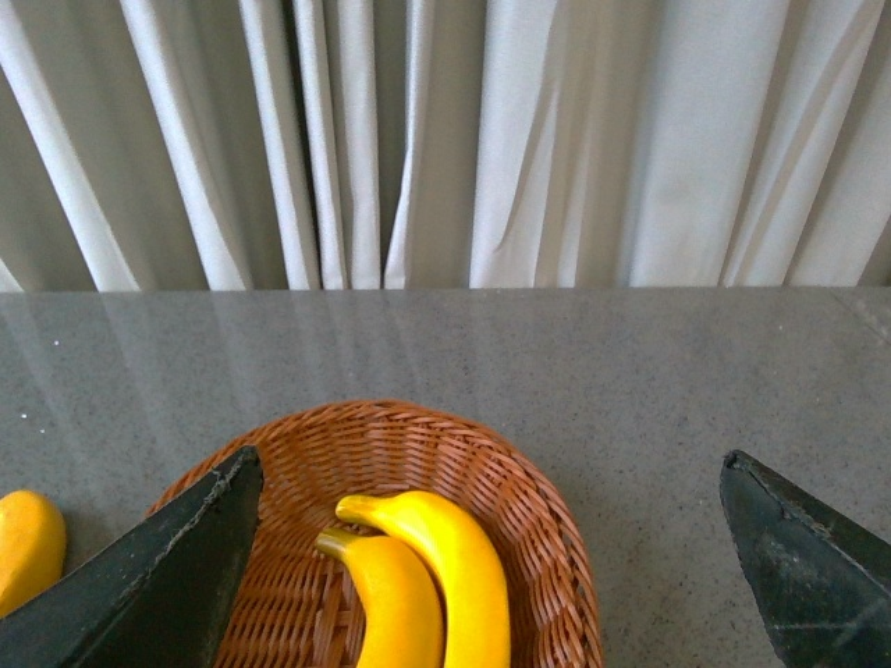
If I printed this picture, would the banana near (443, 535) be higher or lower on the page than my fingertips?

lower

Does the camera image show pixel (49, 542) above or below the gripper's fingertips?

below

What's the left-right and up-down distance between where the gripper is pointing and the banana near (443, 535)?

left by 0.4 in; down by 7.0 in

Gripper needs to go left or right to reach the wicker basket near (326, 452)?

left

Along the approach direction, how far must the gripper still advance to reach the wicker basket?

8.1 in

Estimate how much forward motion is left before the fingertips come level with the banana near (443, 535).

5.3 in

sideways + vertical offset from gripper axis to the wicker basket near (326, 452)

left by 3.5 in; down by 7.1 in

